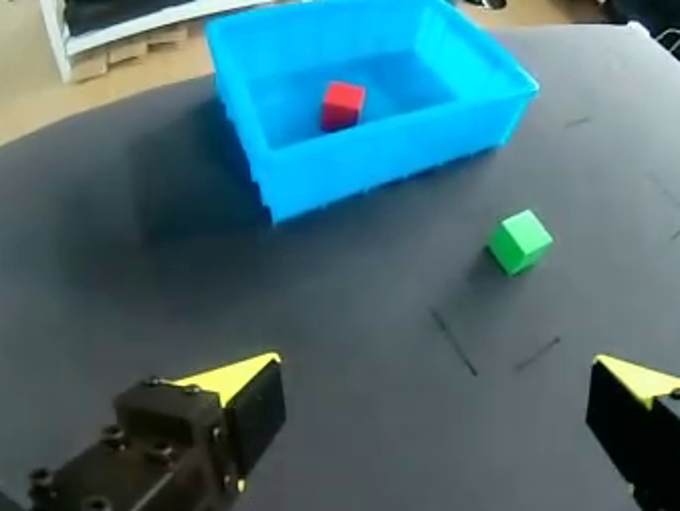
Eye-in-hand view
**Report the depth value at the green cube at column 521, row 241.**
26.3 centimeters

**Tell which is farther away: the surface at column 321, row 451 or the surface at column 430, row 243.**
the surface at column 430, row 243

**Which sits closer to the camera, the surface at column 220, row 259 or the surface at column 537, row 122, in this frame?**
the surface at column 220, row 259

**how far away is the surface at column 537, row 122 from the surface at column 586, row 136**
5.8 centimeters

**What's the distance from my viewpoint to the surface at column 586, row 136?**
37.2 centimeters

**Estimate the distance that separates the green cube at column 521, row 241 and the surface at column 220, row 259.**
20.1 centimeters

